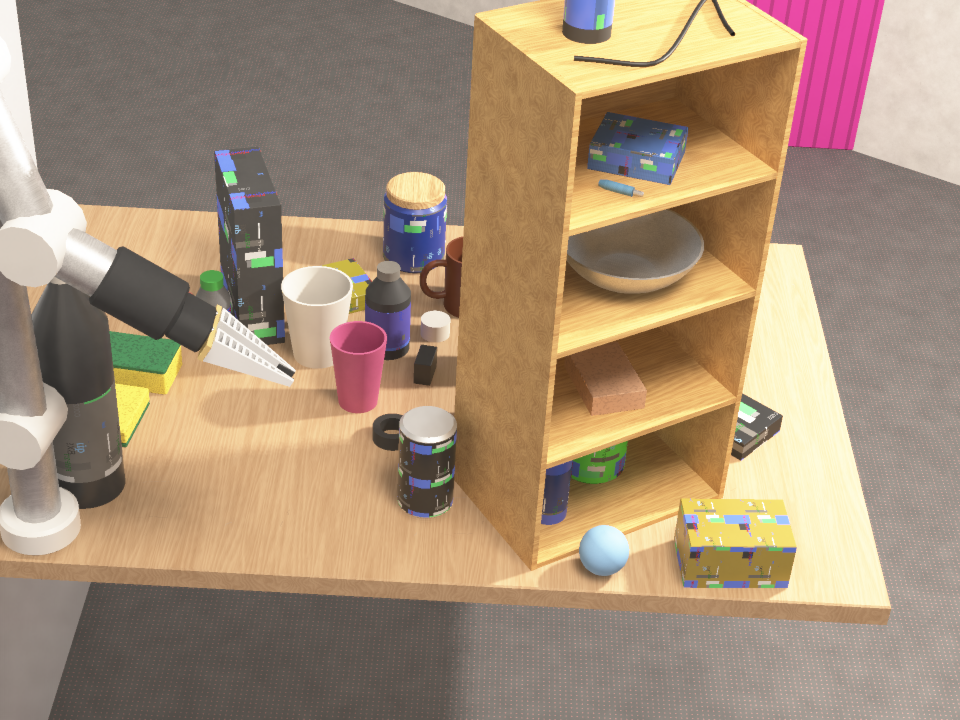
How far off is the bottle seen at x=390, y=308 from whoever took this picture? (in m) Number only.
2.09
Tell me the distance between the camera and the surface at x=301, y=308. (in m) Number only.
2.05
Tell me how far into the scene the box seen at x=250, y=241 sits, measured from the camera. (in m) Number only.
2.05
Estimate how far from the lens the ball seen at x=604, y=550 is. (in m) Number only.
1.80
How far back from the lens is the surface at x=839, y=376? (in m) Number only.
3.50
